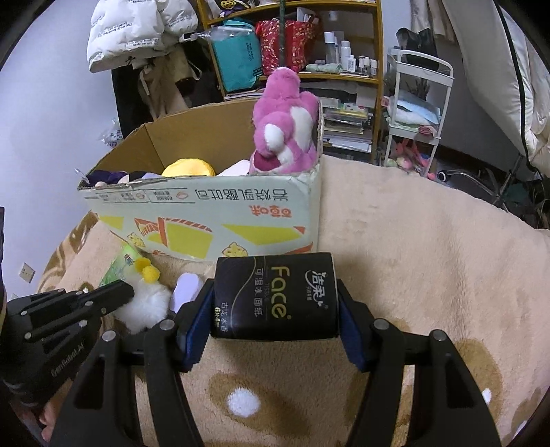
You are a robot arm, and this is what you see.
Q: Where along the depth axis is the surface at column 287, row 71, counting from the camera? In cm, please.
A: 14.2
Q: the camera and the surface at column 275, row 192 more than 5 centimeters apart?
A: yes
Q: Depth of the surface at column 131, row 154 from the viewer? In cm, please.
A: 22.6
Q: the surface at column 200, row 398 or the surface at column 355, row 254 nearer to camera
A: surface at column 200, row 398
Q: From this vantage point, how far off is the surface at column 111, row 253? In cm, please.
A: 23.5
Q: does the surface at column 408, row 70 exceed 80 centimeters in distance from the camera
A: no
